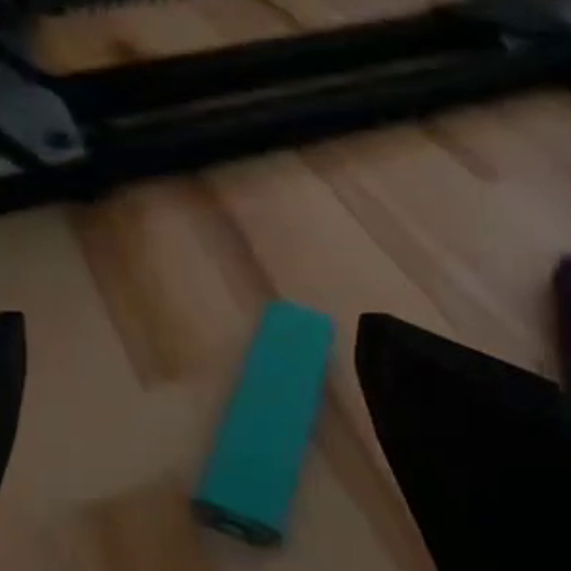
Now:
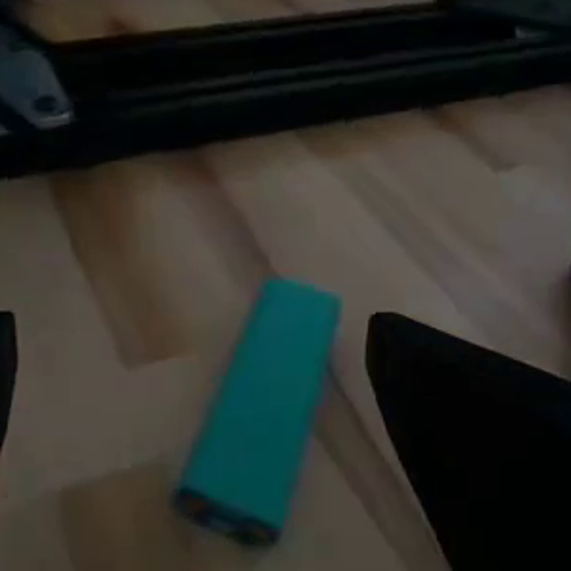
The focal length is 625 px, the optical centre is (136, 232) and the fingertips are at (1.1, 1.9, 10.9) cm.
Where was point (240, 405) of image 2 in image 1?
[245, 423]
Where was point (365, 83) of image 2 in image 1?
[357, 101]
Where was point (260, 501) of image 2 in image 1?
[264, 507]
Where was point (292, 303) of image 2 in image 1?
[292, 322]
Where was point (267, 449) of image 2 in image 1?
[269, 463]
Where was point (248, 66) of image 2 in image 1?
[246, 86]
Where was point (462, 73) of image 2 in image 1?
[452, 87]
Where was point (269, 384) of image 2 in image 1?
[270, 402]
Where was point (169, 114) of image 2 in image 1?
[173, 140]
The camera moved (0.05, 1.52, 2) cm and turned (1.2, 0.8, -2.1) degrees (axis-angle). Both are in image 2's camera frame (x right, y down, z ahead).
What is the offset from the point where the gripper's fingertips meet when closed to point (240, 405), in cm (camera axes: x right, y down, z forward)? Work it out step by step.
Match in image 1: (245, 423)
Lens distortion: small
Corrected for the turn = (245, 423) rotated by (-1.2, -0.8, 2.1) degrees = (229, 441)
Parallax in y = 441 − 405 = 36 px
Pixels from centre = 441 − 232 = 209 px
Depth = (focal length × move down − pixels from centre × move ahead) ÷ parallax = (625 × 1.52 − 209 × 2) ÷ 36 = (950 − 418) ÷ 36 = 532 ÷ 36 = 14.8 cm
Right of the camera = (x − centre x) × depth ÷ focal length = (240 − 136) × 14.8 ÷ 625 = 2.5 cm
Down from the camera = (y − centre y) × depth ÷ focal length = (405 − 232) × 14.8 ÷ 625 = 4.1 cm
Offset = (right, down, depth) − fingertips = (2.5, 4.1, 14.8) − (1.1, 1.9, 10.9) = (1.4, 2.2, 3.9) cm
Would the fingertips close on that exact spot? no
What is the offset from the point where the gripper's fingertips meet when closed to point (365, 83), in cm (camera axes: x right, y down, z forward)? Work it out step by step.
Match in image 1: (357, 101)
Lens distortion: small
Corrected for the turn = (357, 101) rotated by (-1.2, -0.8, 2.1) degrees = (351, 123)
Parallax in y = 123 − 83 = 40 px
Pixels from centre = 123 − 232 = -109 px
Depth = (focal length × move down − pixels from centre × move ahead) ÷ parallax = (625 × 1.52 − (-109) × 2) ÷ 40 = (950 − (-218)) ÷ 40 = 1168 ÷ 40 = 29.2 cm
Right of the camera = (x − centre x) × depth ÷ focal length = (365 − 136) × 29.2 ÷ 625 = 10.7 cm
Down from the camera = (y − centre y) × depth ÷ focal length = (83 − 232) × 29.2 ÷ 625 = -7.0 cm
Offset = (right, down, depth) − fingertips = (10.7, -7.0, 29.2) − (1.1, 1.9, 10.9) = (9.6, -8.9, 18.3) cm
Would the fingertips close on that exact spot? no
